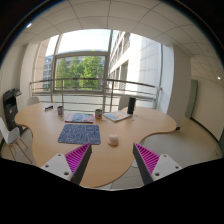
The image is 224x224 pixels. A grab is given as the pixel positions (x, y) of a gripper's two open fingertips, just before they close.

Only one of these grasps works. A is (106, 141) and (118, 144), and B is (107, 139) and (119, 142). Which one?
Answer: B

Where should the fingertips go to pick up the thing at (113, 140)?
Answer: [[107, 140], [119, 141]]

